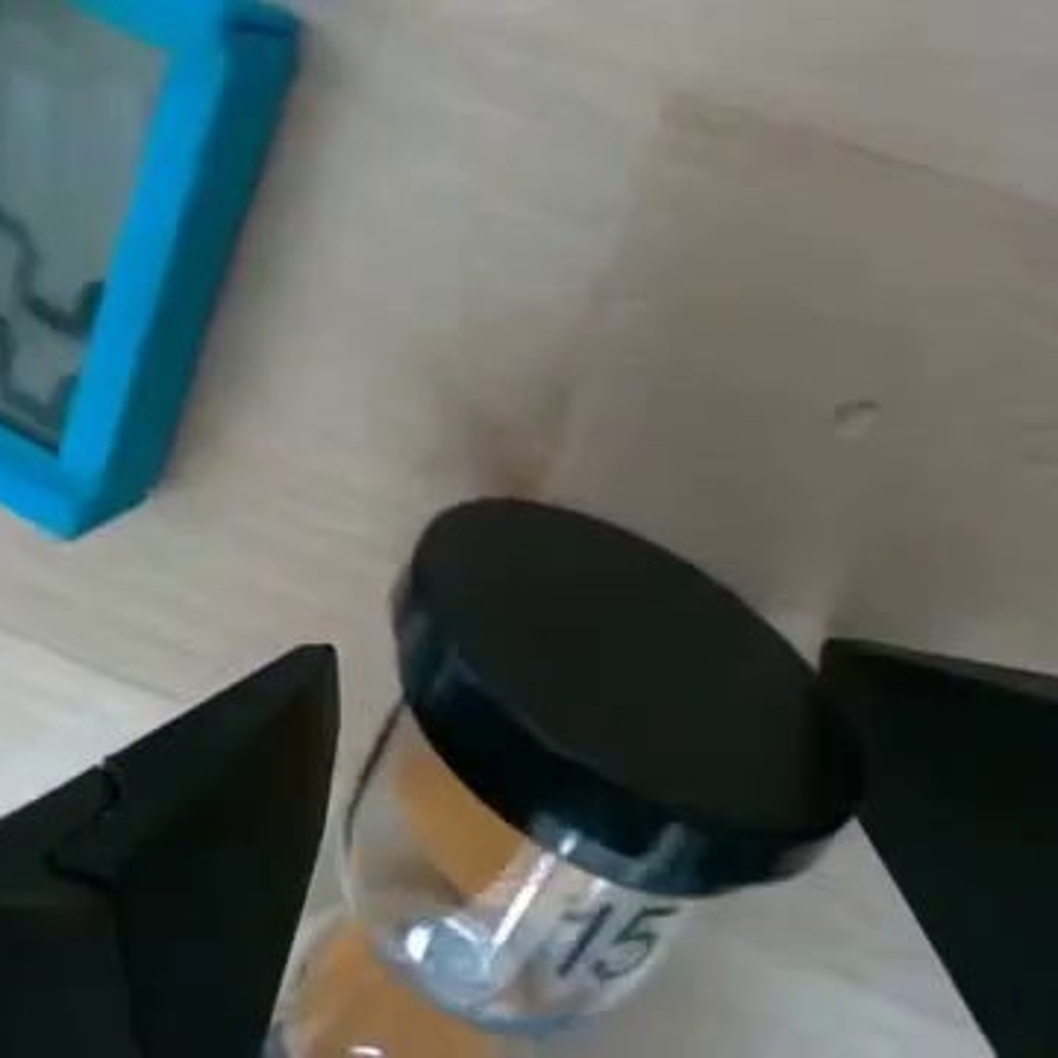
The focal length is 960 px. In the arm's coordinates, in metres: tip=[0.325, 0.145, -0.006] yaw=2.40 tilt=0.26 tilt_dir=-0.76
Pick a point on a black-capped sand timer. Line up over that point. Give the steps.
Black-capped sand timer: pixel (592, 733)
Going straight down, the gripper lands at: (595, 687)
Error right in the image ≈ 0.004 m
Error up in the image ≈ 0.012 m (measured parallel to the ground, though from here the point appears below the landing spot)
Image right, in the arm's axes = (cos(yaw), sin(yaw)) = (cos(2.40), sin(2.40)) = (-0.737, 0.675)
Image up, in the arm's axes = (-sin(yaw), cos(yaw)) = (-0.675, -0.737)
Move = error right * image right + error up * image up = 0.004 * (-0.737, 0.675) + 0.012 * (-0.675, -0.737) = (-0.011, -0.006) m
Goal = tip + move = (0.325, 0.145) + (-0.011, -0.006) = (0.314, 0.139) m
Distance to move = sqrt((-0.011)^2 + (-0.006)^2) = 0.013 m
Lined up to begin with (within 0.02 m)? 0.013 < 0.02, so yes
